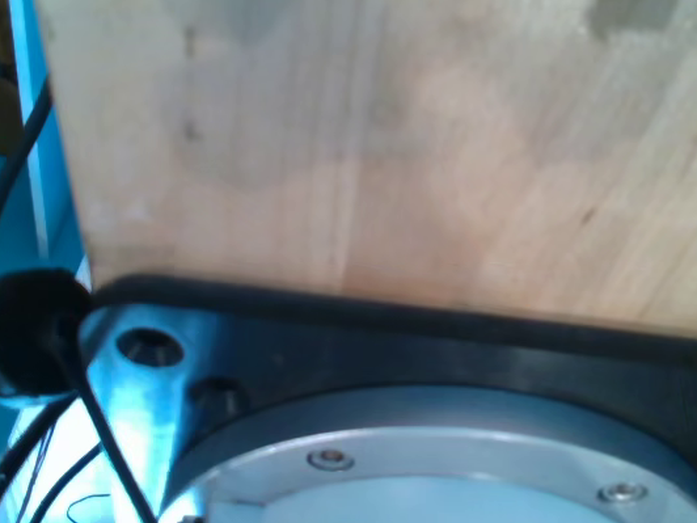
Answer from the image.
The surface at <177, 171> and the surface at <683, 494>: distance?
That's roughly 10.7 cm.
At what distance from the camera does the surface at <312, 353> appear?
It's 13.8 cm away.
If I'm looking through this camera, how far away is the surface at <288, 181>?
Roughly 11.8 cm.
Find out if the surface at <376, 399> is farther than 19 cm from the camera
No.
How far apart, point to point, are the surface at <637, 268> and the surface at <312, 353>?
About 5.5 cm apart.
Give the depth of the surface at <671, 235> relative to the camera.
The surface at <671, 235> sits about 12.1 cm away.
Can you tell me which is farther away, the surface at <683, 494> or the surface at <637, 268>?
Looks like the surface at <683, 494>.
